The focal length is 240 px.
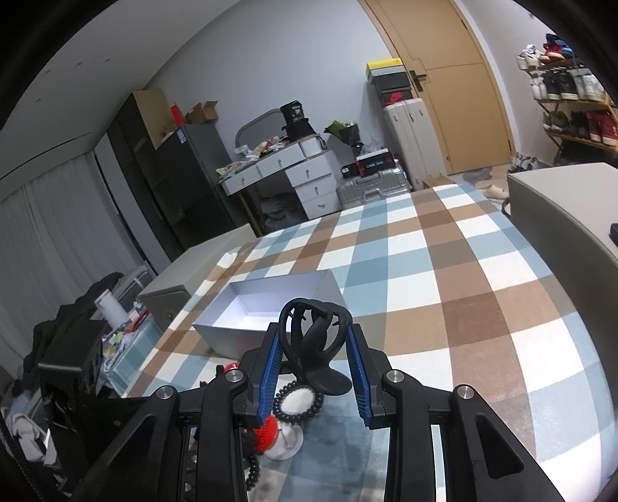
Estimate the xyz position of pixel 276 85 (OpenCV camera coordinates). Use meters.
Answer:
(-0.362, -1.694, 1.708)

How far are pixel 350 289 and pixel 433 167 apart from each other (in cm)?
152.1

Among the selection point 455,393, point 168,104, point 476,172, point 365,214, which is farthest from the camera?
point 168,104

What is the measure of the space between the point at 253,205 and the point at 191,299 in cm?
181.7

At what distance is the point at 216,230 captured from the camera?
2.184 meters

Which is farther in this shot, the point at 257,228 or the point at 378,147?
the point at 257,228

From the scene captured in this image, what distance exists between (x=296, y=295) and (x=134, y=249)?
11.385 ft

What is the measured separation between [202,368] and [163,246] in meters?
2.955

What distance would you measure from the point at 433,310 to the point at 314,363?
18.0cm

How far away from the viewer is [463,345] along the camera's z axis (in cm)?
17.9

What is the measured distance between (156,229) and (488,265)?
3172mm

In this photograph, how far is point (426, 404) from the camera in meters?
0.058

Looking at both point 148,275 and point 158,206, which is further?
point 158,206

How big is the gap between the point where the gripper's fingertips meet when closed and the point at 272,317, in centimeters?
22.6

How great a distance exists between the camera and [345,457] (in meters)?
0.140

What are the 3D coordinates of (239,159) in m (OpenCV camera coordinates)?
(-0.792, -1.129, 2.195)

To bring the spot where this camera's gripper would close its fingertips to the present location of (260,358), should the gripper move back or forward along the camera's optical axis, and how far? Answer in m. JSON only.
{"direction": "back", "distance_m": 0.042}

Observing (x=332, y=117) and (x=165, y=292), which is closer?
(x=165, y=292)

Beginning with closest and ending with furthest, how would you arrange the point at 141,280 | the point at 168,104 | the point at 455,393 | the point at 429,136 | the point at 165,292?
the point at 455,393 < the point at 165,292 < the point at 429,136 < the point at 141,280 < the point at 168,104

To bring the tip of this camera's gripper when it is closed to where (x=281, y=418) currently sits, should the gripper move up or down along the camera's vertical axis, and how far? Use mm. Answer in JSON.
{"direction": "down", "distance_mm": 100}

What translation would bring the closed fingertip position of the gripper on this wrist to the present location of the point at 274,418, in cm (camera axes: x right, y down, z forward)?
(-4.0, 10.2, 5.7)

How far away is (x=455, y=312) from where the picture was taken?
21.3 centimetres

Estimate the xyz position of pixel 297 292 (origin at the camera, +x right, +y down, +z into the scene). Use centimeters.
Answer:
(-2.3, 3.1, 30.6)

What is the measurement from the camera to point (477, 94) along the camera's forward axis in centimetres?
130.5

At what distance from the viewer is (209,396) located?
0.205 feet

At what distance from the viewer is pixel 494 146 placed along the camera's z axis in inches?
60.27

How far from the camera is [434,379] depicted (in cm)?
16.7
